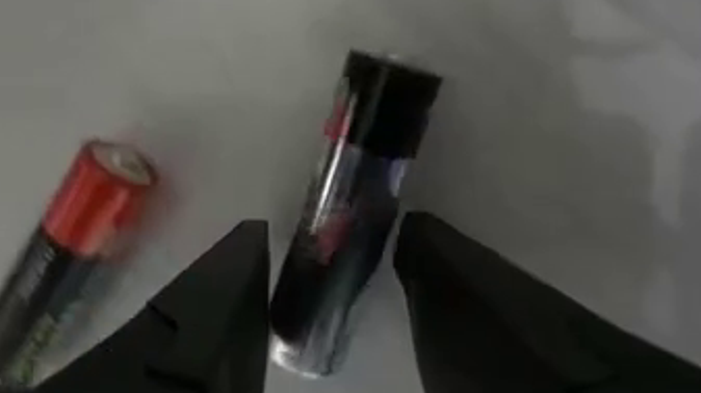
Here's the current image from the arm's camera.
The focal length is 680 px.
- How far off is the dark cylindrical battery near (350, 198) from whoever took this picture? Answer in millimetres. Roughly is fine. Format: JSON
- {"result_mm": 92}
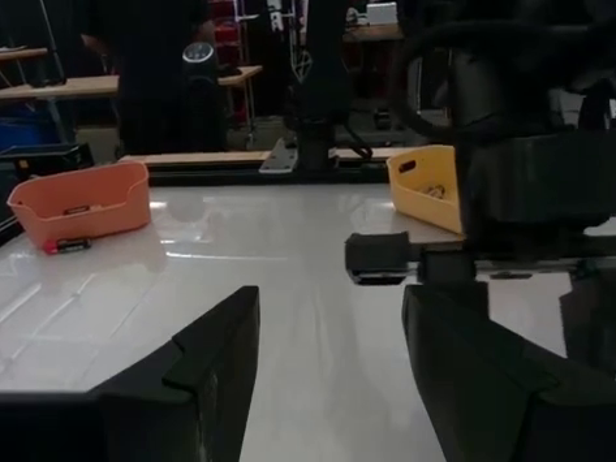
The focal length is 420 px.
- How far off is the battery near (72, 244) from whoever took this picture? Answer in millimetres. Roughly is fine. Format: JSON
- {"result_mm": 476}
